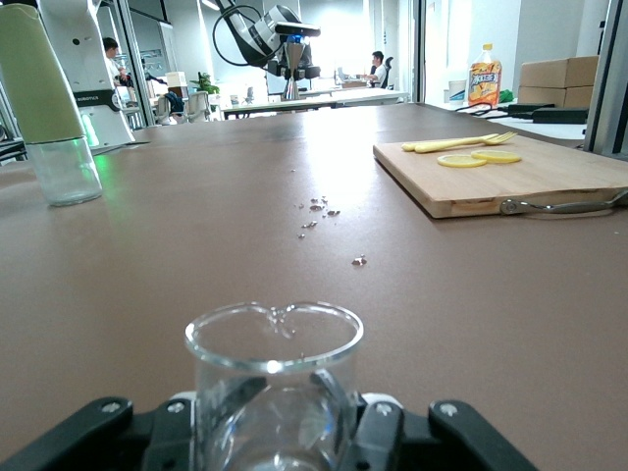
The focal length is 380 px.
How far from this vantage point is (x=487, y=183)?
370 mm

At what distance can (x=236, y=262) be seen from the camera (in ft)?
0.969

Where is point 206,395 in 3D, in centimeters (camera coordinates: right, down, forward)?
(-3.3, 4.7, 11.3)

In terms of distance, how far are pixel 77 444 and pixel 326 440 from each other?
0.199 feet

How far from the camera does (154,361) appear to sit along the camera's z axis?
0.634 ft

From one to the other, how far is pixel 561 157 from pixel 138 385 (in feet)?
1.624

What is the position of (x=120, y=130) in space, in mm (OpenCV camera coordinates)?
(-520, -284, 999)

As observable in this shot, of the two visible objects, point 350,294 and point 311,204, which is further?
point 311,204

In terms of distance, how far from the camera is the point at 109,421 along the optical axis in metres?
0.096

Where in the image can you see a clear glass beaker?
(273, 377)

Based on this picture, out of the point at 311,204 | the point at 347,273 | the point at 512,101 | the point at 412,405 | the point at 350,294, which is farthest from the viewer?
the point at 512,101

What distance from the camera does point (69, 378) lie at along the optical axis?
186mm

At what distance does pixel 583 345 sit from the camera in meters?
0.178

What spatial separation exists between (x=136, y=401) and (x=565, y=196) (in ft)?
1.190

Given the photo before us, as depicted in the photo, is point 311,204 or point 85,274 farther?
point 311,204

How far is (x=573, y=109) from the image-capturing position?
32.62 inches

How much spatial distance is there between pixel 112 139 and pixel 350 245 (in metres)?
0.921

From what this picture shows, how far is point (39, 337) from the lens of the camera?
0.222 metres
